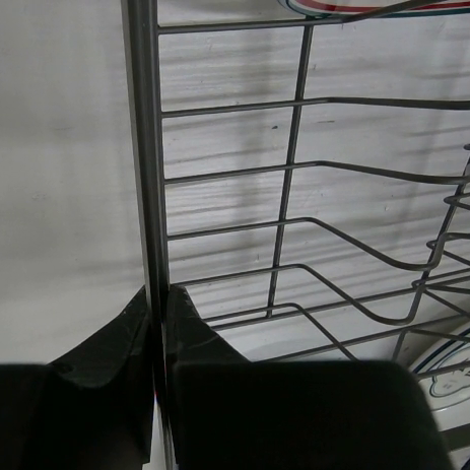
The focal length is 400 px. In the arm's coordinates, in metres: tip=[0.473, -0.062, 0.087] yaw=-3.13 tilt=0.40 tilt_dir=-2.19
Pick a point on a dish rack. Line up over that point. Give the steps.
Dish rack: pixel (385, 325)
Going straight down, the gripper lands at: (133, 209)
Offset right in the image ≈ 0.202 m
Offset up in the image ≈ -0.137 m
Image right, in the arm's axes = (cos(yaw), sin(yaw)) = (cos(-3.13), sin(-3.13)) = (-1.000, -0.012)
Image up, in the arm's axes = (-sin(yaw), cos(yaw)) = (0.012, -1.000)
Move = offset right * image right + offset up * image up = 0.202 * (-1.000, -0.012) + (-0.137) * (0.012, -1.000) = (-0.204, 0.135) m
Target = tip + move = (0.473, -0.062) + (-0.204, 0.135) = (0.269, 0.073) m
Length of the move = sqrt((-0.204)^2 + 0.135^2) = 0.245 m
Lined up already (within 0.02 m)? 0.245 >= 0.02, so no
